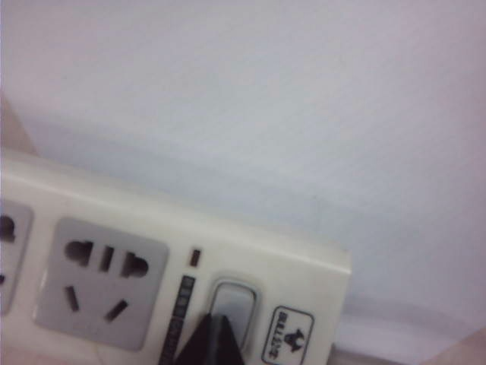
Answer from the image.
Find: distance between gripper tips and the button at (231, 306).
The fingertips are 9 millimeters from the button at (231, 306).

